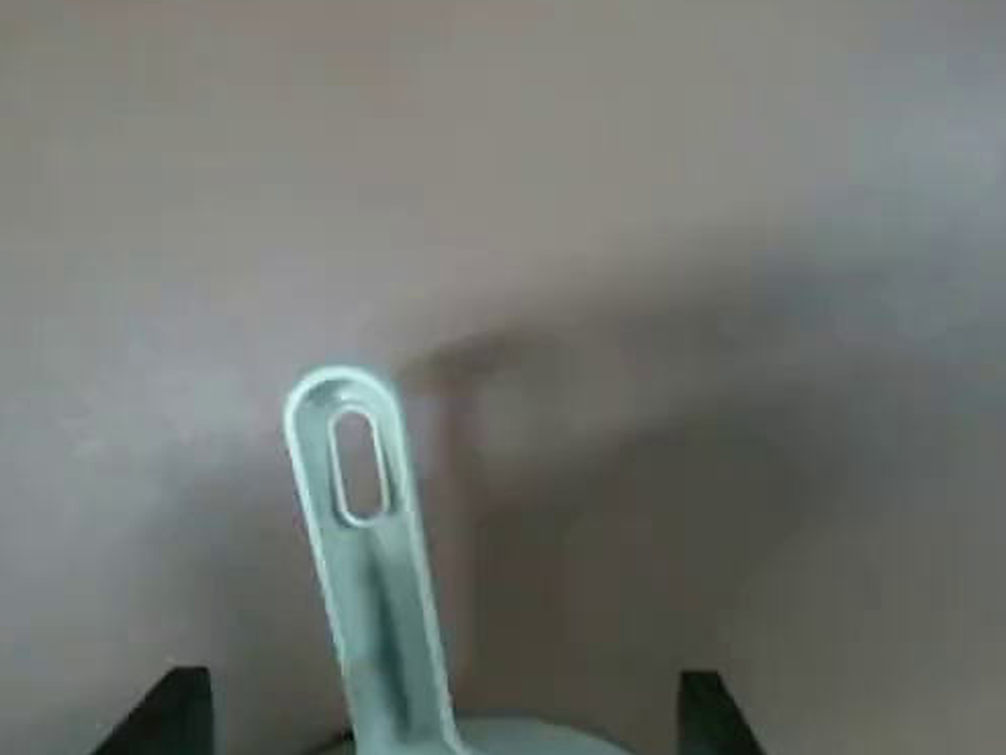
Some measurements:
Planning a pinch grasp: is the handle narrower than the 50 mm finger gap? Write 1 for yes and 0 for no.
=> 1
